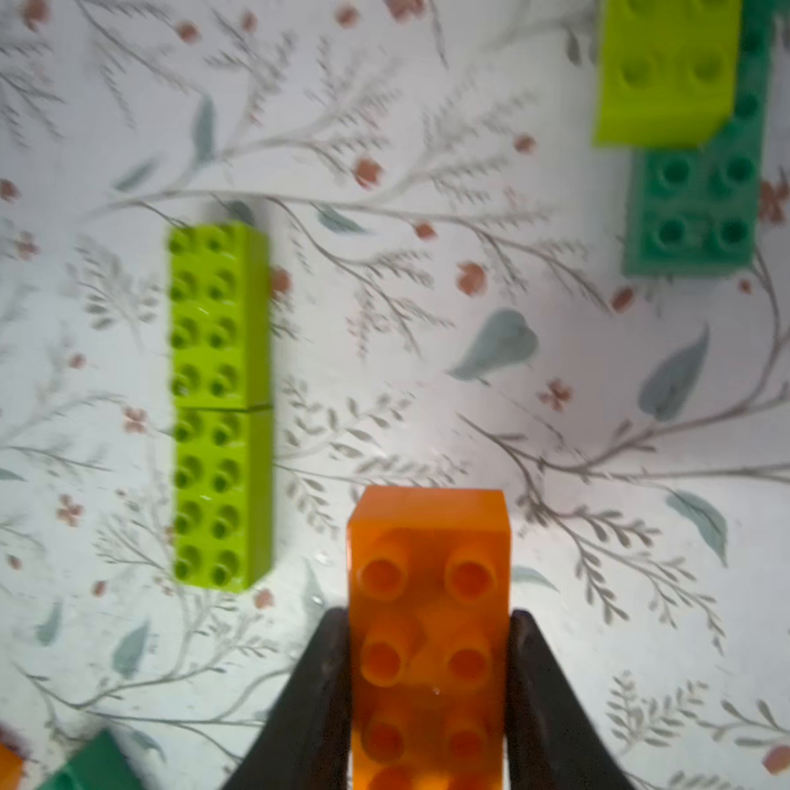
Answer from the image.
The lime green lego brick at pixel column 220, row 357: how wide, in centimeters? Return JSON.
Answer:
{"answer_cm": 3.5}
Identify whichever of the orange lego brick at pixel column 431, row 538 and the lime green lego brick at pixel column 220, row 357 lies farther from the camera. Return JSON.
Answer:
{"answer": "lime green lego brick"}
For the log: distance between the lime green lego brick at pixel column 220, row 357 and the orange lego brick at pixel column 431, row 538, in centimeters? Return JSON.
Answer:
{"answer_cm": 12.1}
